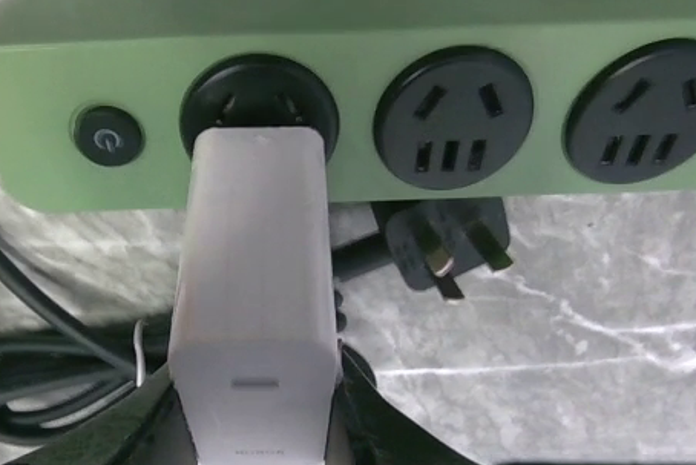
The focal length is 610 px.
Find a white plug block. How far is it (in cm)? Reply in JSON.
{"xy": [252, 344], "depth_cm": 10.3}
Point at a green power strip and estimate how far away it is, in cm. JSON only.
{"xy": [54, 56], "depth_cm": 12.8}
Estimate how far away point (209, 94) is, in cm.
13.2
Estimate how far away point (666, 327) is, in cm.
24.0
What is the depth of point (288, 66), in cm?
12.9
